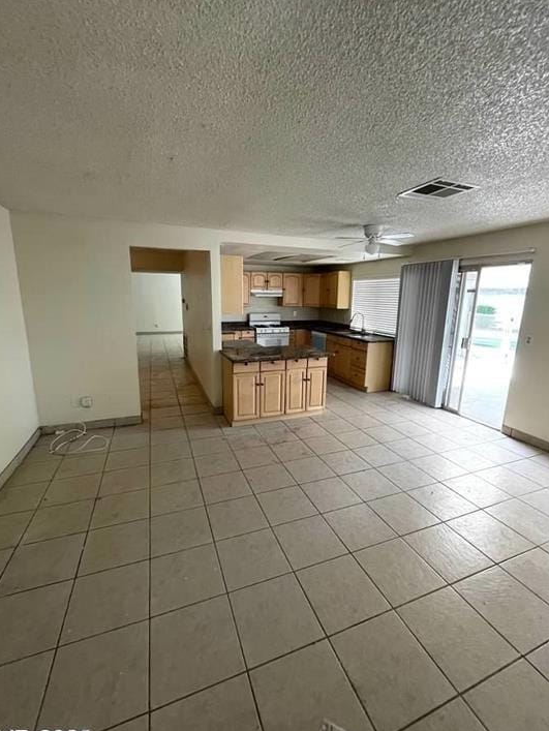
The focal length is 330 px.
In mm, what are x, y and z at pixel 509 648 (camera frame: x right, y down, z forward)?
(1124, 1355, 1572)

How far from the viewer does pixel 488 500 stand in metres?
2.69

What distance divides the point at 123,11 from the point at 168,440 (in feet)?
11.3

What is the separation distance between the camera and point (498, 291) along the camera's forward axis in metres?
4.67

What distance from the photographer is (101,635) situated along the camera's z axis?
160 centimetres

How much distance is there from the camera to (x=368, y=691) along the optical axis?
55.0 inches

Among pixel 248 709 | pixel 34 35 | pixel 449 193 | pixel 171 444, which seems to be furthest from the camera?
pixel 171 444

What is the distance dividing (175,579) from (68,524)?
100cm

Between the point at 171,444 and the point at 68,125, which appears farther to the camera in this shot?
the point at 171,444

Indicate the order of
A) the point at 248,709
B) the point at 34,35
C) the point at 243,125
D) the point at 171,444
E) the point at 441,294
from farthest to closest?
the point at 441,294 > the point at 171,444 > the point at 243,125 > the point at 248,709 > the point at 34,35

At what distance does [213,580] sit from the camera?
1920 mm

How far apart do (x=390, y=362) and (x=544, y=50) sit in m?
4.95

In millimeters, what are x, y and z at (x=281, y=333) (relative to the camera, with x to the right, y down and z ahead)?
(150, -660, 6681)

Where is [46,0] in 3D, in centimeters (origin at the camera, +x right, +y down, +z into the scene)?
(-65, -104, 92)

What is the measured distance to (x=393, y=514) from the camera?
8.26 feet

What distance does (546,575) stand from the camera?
1.98 meters

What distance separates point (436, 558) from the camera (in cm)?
210

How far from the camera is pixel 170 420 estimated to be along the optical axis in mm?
4307

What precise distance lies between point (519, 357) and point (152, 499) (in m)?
4.12

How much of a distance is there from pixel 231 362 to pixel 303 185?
7.22 feet

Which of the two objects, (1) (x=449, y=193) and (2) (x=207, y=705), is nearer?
(2) (x=207, y=705)

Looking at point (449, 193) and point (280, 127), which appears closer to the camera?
point (280, 127)

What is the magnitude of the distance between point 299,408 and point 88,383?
265 cm
